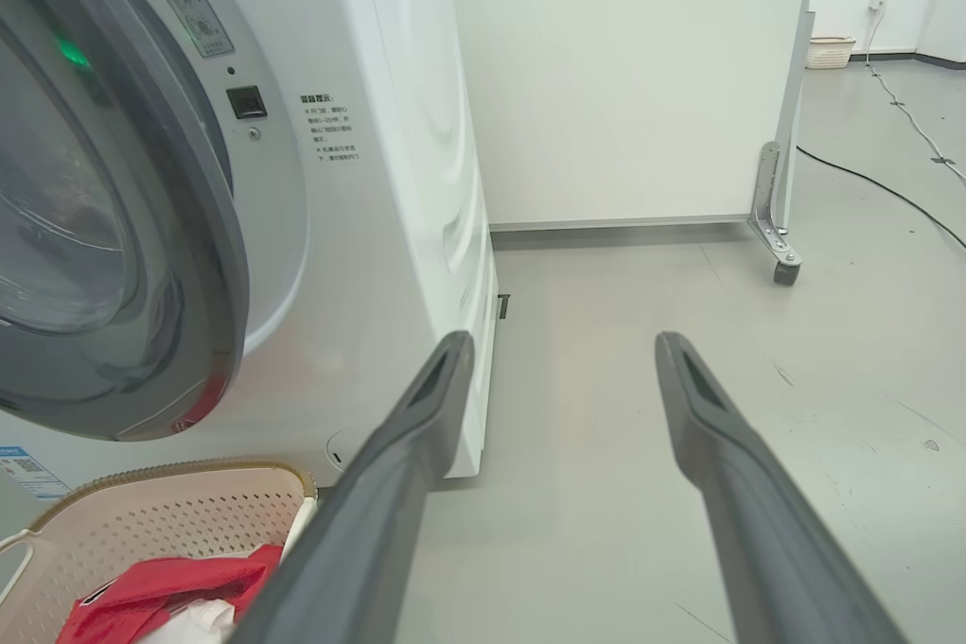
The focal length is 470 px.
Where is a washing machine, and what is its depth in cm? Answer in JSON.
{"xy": [219, 264], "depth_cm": 26.5}
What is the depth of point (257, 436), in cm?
48.9
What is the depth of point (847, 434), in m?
0.604
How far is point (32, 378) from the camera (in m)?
0.368
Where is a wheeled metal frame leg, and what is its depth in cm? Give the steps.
Pixel: (762, 224)
Edge pixels: (759, 157), (783, 284)
Size in the image = √((783 - 759)² + (284 - 157)²) = 129 px
Actual size ≈ 25.7 cm
Depth = focal length × actual size / size in the image = 470 × 25.7 / 129 = 93.6 cm
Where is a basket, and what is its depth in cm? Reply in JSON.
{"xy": [211, 508], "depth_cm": 47.3}
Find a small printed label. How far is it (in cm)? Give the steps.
Pixel: (329, 122)
Edge pixels: (321, 94), (338, 162)
Size in the image = √((338 - 321)² + (162 - 94)²) = 70 px
Actual size ≈ 4.4 cm
Depth = focal length × actual size / size in the image = 470 × 4.4 / 70 = 29.5 cm
